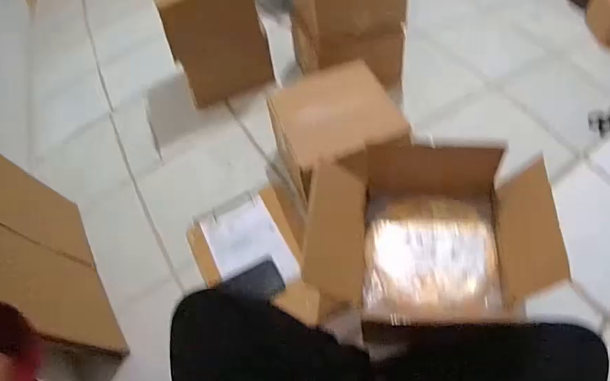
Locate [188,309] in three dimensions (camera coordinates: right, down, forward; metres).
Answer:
(-0.202, 0.193, 0.684)

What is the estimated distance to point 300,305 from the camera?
0.749 metres

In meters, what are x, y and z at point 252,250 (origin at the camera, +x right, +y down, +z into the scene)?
(-0.106, 0.115, 0.840)

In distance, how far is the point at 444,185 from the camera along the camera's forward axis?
1472mm

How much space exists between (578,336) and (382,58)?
731mm

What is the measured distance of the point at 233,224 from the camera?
880 millimetres

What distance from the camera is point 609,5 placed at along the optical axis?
3.548ft

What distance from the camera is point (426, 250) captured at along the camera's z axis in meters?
0.637

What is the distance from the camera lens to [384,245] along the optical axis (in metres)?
0.656

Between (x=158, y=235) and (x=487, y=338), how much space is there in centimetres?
67.6

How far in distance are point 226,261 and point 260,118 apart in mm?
363

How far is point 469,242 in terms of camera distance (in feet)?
2.093

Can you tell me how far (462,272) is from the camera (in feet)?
1.991

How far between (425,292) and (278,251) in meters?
0.327

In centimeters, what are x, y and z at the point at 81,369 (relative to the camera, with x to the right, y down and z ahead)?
(-47.4, 33.9, 72.8)

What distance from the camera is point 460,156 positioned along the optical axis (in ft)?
4.889
